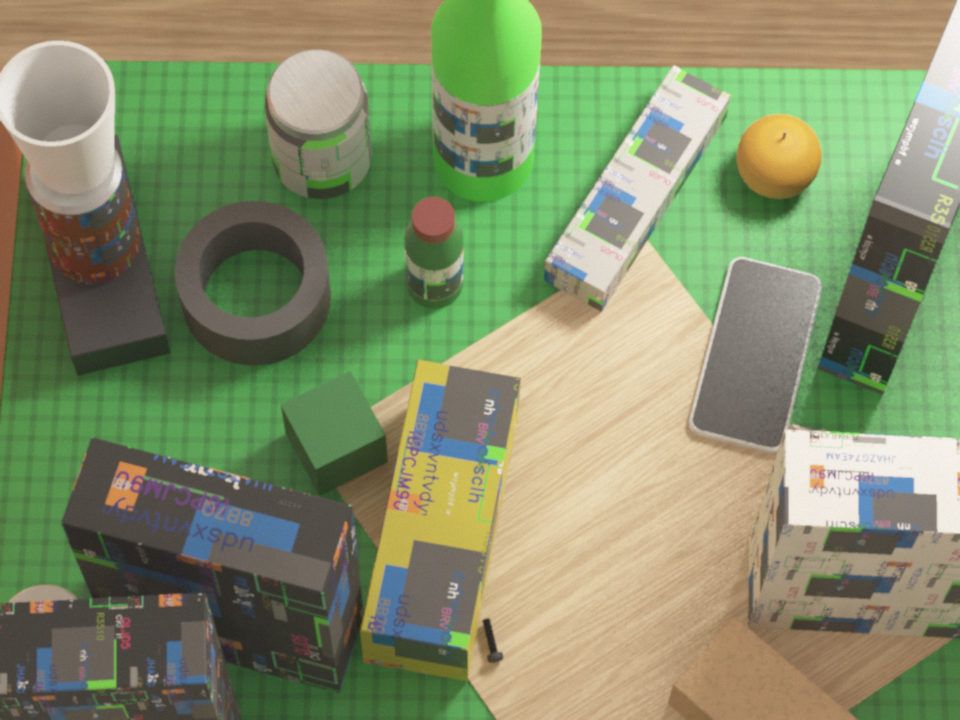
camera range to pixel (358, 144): 6.2 feet
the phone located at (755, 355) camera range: 6.2 feet
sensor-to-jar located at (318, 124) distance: 6.1 feet
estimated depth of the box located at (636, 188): 6.2 feet
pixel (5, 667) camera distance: 4.9 feet
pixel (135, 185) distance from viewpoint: 6.4 feet
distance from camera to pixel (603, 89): 6.5 feet
